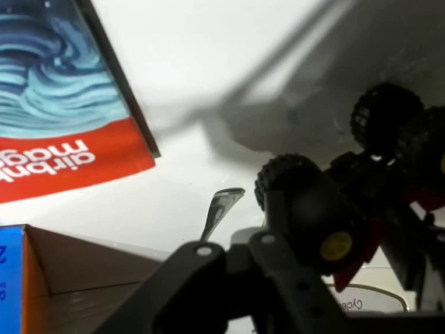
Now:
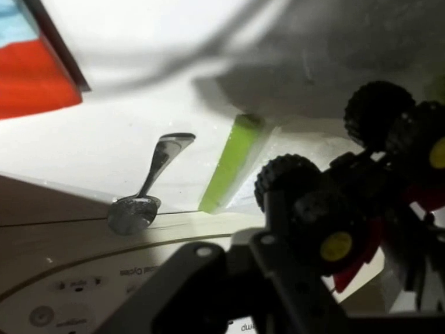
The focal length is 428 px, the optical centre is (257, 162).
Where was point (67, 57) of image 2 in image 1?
[146, 130]
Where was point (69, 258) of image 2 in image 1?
hidden
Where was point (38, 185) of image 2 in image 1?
[109, 247]
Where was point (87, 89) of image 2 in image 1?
[158, 155]
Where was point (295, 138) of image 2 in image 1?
hidden
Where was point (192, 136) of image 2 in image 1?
[242, 190]
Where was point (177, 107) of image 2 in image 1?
[227, 166]
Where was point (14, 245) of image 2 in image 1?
[84, 309]
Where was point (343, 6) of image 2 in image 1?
[361, 68]
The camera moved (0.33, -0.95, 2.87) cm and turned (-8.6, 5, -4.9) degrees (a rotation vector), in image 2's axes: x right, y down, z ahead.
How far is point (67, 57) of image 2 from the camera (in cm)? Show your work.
Match in image 1: (146, 130)
Lens distortion: small
Corrected for the turn = (146, 130) rotated by (8.6, -5, 4.9) degrees = (108, 51)
Parallax in x = 108 - 67 = 41 px
Pixels from centre = 108 - 257 = -149 px
Depth = (focal length × move right - pixels from centre × move ahead) / parallax = (428 × 0.33 - (-149) × 2.87) / 41 = (141.24 - (-427.63)) / 41 = 568.87 / 41 = 13.9 cm
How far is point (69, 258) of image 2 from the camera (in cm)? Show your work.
Match in image 1: hidden, so can't triangulate
Estimated depth ≈ 36.2 cm
